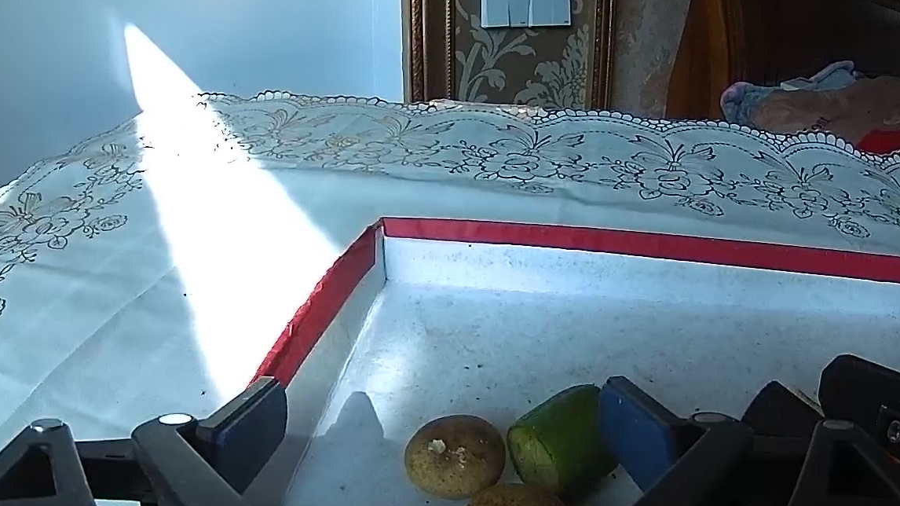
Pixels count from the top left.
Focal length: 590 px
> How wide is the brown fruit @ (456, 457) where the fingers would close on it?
The brown fruit @ (456, 457): about 3.1 centimeters.
